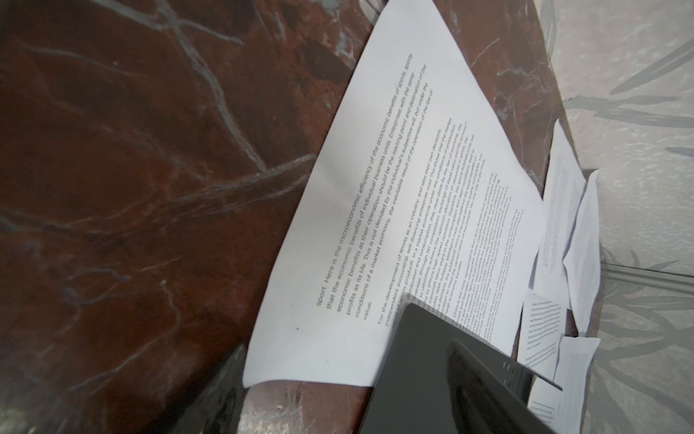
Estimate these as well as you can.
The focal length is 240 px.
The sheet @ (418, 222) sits 91 mm from the gripper's fingertips.
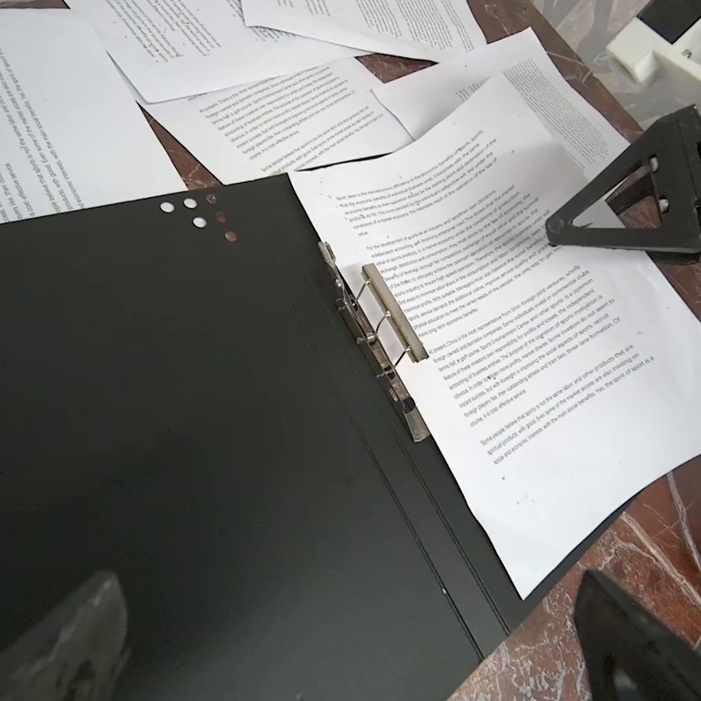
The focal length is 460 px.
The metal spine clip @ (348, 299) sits 216 mm from the gripper's fingertips.
